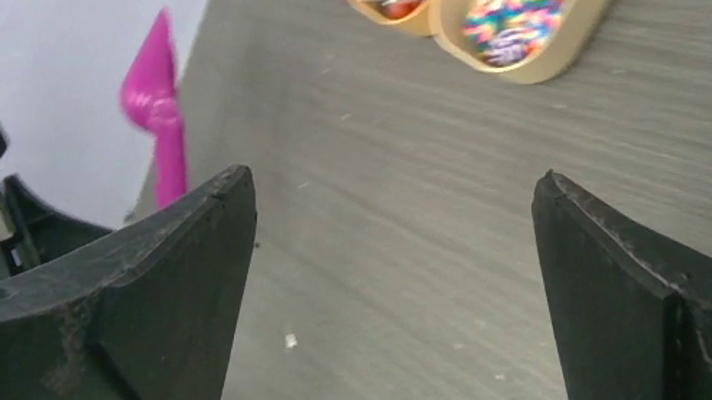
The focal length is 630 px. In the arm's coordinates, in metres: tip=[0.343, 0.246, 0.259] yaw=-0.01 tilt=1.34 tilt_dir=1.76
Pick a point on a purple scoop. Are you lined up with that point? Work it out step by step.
Purple scoop: at (146, 88)
Going straight down, the gripper lands at: (697, 281)
Gap right in the image ≈ -0.371 m
Gap up in the image ≈ 0.172 m
Image right, in the arm's axes = (cos(yaw), sin(yaw)) = (cos(-0.01), sin(-0.01)) = (1.000, -0.010)
Image up, in the arm's axes = (-sin(yaw), cos(yaw)) = (0.010, 1.000)
Move = gap right · image right + gap up · image up = -0.371 · (1.000, -0.010) + 0.172 · (0.010, 1.000) = (-0.369, 0.176) m
Goal = tip + move = (0.343, 0.246) + (-0.369, 0.176) = (-0.026, 0.422) m
Distance to move = √((-0.369)² + 0.176²) = 0.409 m
Lined up (within 0.02 m)? 0.409 ≥ 0.02, so no
